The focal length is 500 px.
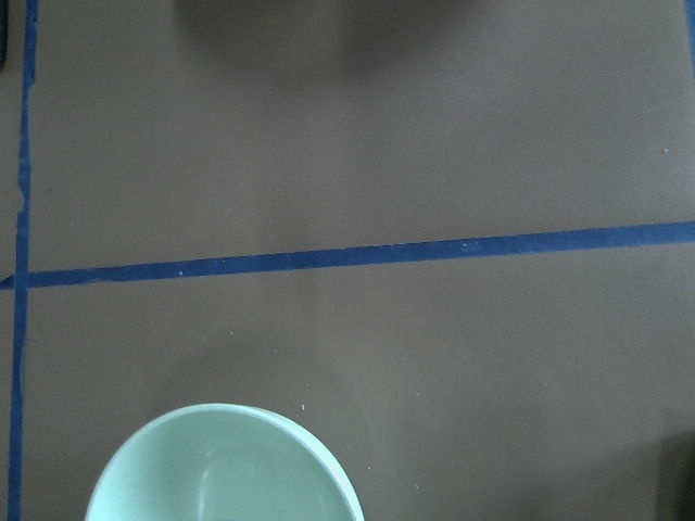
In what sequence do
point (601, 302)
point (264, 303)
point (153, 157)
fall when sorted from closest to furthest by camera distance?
1. point (601, 302)
2. point (264, 303)
3. point (153, 157)

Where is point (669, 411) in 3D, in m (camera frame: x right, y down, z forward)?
(0.152, 0.072, 0.237)

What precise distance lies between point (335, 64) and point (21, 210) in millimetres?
224

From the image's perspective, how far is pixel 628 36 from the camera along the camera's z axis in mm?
257

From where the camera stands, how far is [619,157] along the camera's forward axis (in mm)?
252

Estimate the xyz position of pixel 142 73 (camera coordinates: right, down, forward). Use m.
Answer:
(-0.130, -0.118, 0.317)

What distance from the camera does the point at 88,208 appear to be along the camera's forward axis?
1.036ft

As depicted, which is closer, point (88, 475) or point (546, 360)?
point (546, 360)

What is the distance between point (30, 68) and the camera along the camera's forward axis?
1.105 ft

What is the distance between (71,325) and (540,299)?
0.275 m

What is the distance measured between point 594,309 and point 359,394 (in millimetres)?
126

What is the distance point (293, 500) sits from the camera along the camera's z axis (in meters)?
0.265

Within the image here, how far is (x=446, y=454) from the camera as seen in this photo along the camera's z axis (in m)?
0.256

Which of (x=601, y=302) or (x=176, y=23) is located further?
(x=176, y=23)

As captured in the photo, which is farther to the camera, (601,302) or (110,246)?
(110,246)

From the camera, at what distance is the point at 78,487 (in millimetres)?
299

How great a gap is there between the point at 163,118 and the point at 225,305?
0.123 m

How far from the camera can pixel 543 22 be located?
26.7cm

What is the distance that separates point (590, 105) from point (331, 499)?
0.243 meters

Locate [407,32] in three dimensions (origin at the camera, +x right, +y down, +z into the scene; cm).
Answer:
(3.3, -12.8, 28.2)

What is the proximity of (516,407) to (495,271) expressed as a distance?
6.9 centimetres

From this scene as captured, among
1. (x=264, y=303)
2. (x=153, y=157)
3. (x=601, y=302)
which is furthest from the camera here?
(x=153, y=157)

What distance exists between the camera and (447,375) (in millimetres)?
260
